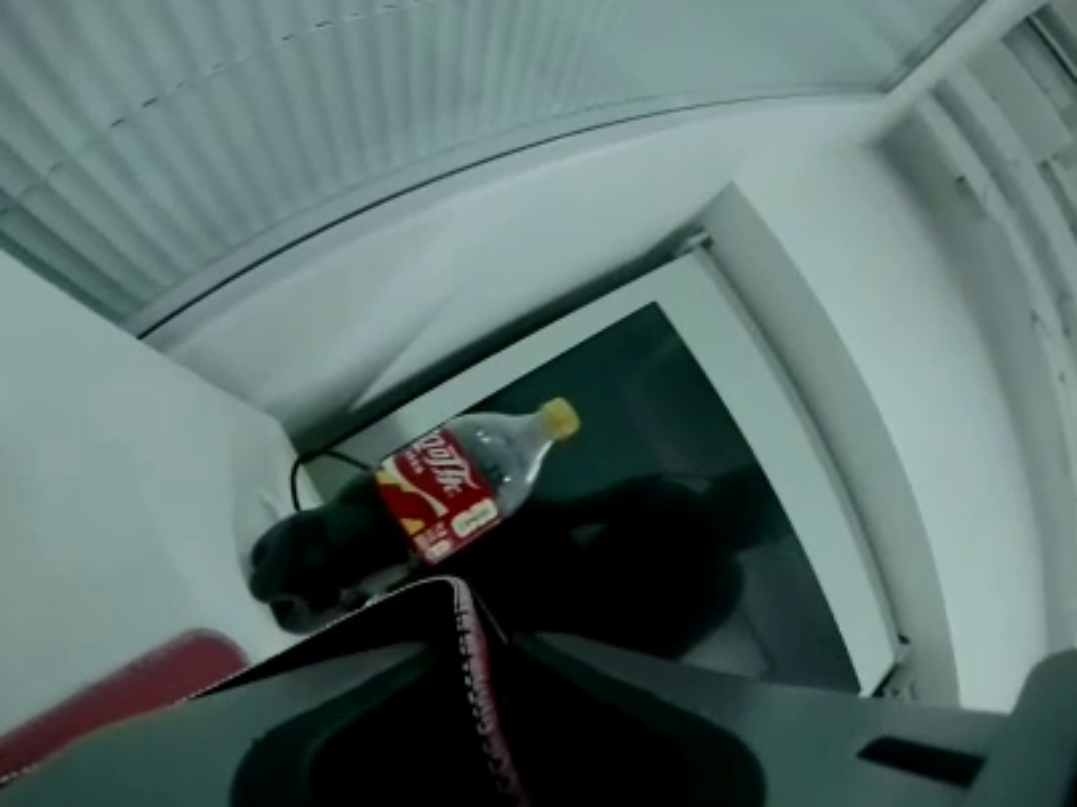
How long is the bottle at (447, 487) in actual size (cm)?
~24.1 cm
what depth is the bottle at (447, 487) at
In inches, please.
~9.5 in
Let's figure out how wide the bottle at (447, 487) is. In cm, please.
~7.3 cm
